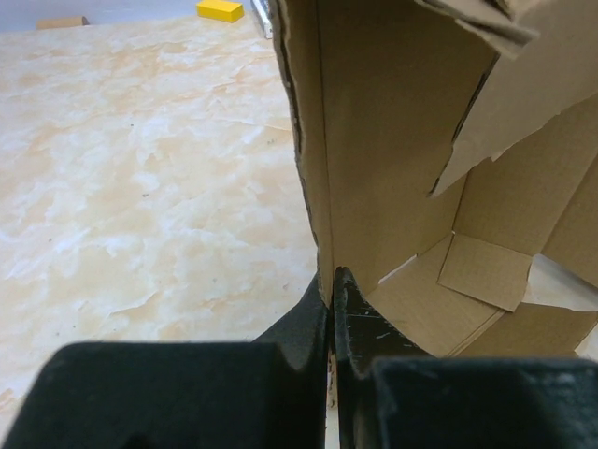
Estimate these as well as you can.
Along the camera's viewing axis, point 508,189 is 195 mm out.
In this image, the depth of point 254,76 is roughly 392 mm.
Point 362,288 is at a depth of 205 mm.
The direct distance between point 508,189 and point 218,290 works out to 167 mm.
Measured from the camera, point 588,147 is 164 mm away.
